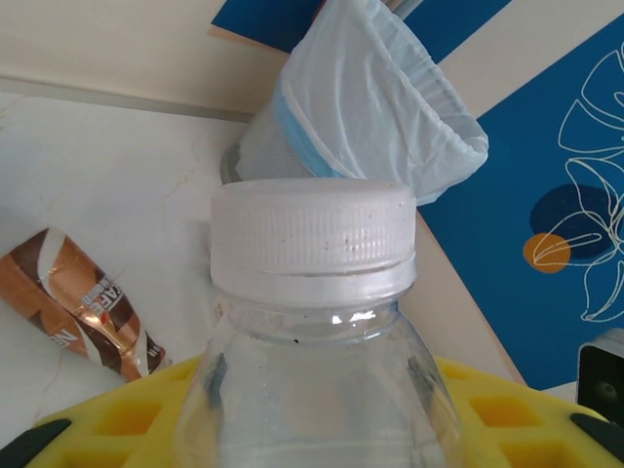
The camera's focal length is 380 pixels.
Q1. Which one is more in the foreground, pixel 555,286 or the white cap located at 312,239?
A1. The white cap located at 312,239

